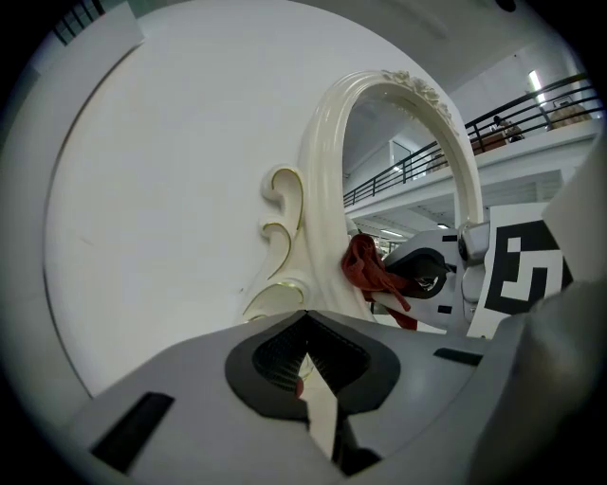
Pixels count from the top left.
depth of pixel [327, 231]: 16.6 cm
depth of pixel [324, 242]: 16.6 cm
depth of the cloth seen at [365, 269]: 13.7 cm
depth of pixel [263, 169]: 16.2 cm
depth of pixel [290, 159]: 16.6 cm
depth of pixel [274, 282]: 16.1 cm
